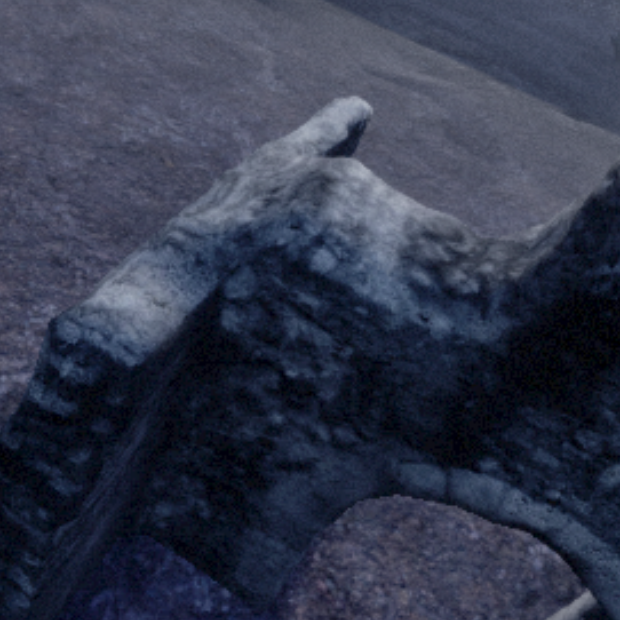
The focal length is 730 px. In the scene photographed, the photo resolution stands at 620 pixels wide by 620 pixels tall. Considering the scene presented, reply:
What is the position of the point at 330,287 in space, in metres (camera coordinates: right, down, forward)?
(0.05, -0.08, 2.62)

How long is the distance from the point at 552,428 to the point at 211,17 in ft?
29.0

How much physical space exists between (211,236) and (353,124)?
78.8 inches

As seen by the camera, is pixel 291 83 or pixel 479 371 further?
pixel 291 83

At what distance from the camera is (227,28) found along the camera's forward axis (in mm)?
9853

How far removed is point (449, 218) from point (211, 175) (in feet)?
13.1

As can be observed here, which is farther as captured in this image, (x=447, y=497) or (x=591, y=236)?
(x=447, y=497)

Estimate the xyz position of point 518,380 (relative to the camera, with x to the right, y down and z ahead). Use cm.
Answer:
(66, 23, 260)

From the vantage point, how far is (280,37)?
10361 millimetres

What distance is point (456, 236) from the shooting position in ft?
9.79

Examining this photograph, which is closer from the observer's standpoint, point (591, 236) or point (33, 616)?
point (591, 236)

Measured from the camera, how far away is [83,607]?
3.24 metres

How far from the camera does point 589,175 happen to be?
10.7 m

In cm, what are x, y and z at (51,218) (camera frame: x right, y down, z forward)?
(-196, -69, 525)

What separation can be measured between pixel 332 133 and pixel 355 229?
1409 millimetres

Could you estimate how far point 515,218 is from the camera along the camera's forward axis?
8.59 m

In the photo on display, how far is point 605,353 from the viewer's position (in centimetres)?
248

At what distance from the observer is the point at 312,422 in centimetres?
295

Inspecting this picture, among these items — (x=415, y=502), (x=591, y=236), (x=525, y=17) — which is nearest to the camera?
(x=591, y=236)

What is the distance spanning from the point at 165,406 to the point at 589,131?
36.1 ft

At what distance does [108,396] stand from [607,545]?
181 cm

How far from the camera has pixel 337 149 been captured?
4063mm

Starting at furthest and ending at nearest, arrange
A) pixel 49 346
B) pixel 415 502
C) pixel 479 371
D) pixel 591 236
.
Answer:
1. pixel 415 502
2. pixel 479 371
3. pixel 591 236
4. pixel 49 346
